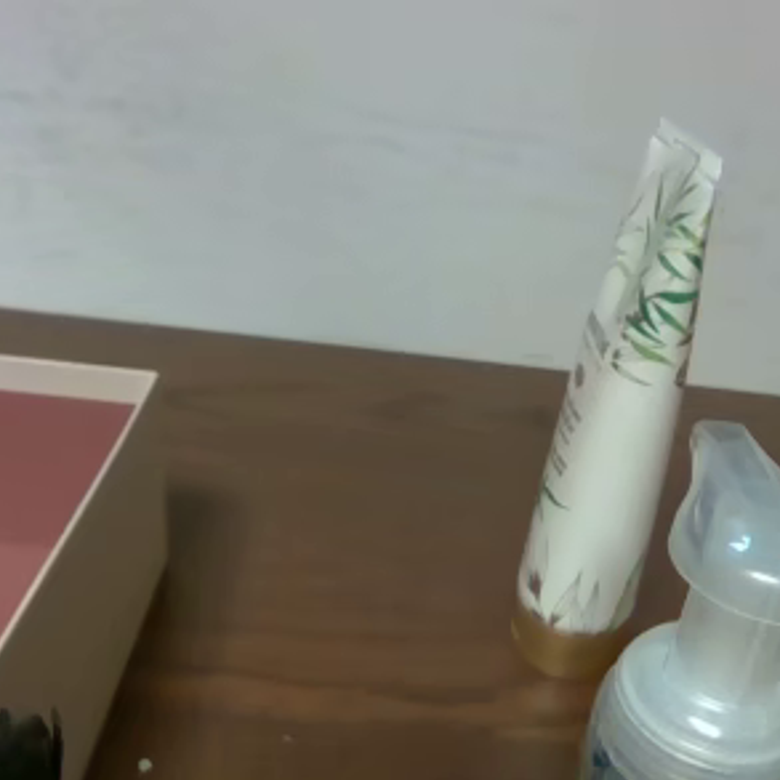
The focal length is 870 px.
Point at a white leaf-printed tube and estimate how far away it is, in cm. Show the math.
Position in the image: (605, 469)
Edges: (555, 675), (686, 134)
Size in the image = √((686 - 555)² + (675 - 134)²) = 557 px
Real size ≈ 20.7 cm
Distance from the camera = focal length · real size / size in the image = 870 · 20.7 / 557 = 32.3 cm
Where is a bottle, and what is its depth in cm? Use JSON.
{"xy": [698, 720], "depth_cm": 16.6}
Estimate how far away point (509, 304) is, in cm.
60.1
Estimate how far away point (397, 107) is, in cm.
52.9
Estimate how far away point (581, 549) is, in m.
0.322
